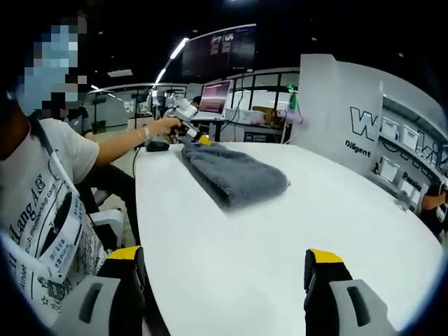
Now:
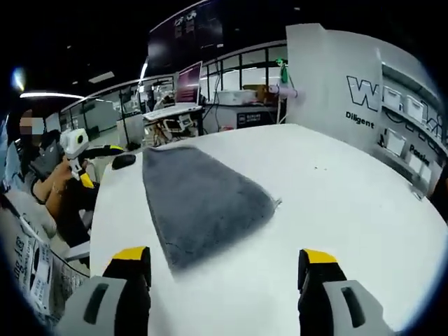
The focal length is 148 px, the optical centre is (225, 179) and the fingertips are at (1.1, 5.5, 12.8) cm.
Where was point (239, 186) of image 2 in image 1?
[264, 168]
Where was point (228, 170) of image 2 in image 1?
[254, 159]
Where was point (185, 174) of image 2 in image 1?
[223, 157]
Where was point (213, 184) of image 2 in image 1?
[246, 165]
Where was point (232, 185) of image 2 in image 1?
[259, 167]
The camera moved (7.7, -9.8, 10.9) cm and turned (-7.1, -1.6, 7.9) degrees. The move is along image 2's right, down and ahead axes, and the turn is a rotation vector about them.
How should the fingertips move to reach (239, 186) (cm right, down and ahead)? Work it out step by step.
Same point in image 1: (264, 168)
Lens distortion: small
With the camera's turn undone = (264, 168) rotated by (7.1, 1.6, -7.9) degrees = (266, 143)
Disparity in y = 143 - 186 = -43 px
Pixels from centre = 143 - 179 = -36 px
Depth = (focal length * move down - pixels from centre * move ahead) / disparity = (148 * (-9.8) - (-36) * 10.9) / (-43) = (-1450.4 - (-392.4)) / (-43) = -1058 / (-43) = 24.6 cm
Right of the camera = (x - centre x) * depth / focal length = (239 - 225) * 24.6 / 148 = 2.3 cm
Down from the camera = (y - centre y) * depth / focal length = (186 - 179) * 24.6 / 148 = 1.2 cm
Offset = (right, down, depth) - fingertips = (2.3, 1.2, 24.6) - (1.1, 5.5, 12.8) = (1.2, -4.3, 11.8) cm
If I closed now, would that point be between the fingertips? no
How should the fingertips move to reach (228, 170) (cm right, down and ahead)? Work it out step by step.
Same point in image 1: (254, 159)
Lens distortion: small
With the camera's turn undone = (254, 159) rotated by (7.1, 1.6, -7.9) degrees = (255, 136)
Disparity in y = 136 - 170 = -34 px
Pixels from centre = 136 - 179 = -43 px
Depth = (focal length * move down - pixels from centre * move ahead) / disparity = (148 * (-9.8) - (-43) * 10.9) / (-34) = (-1450.4 - (-468.7)) / (-34) = -981.7 / (-34) = 28.9 cm
Right of the camera = (x - centre x) * depth / focal length = (228 - 225) * 28.9 / 148 = 0.6 cm
Down from the camera = (y - centre y) * depth / focal length = (170 - 179) * 28.9 / 148 = -1.8 cm
Offset = (right, down, depth) - fingertips = (0.6, -1.8, 28.9) - (1.1, 5.5, 12.8) = (-0.5, -7.3, 16.1) cm
If I closed now, would that point be between the fingertips? no
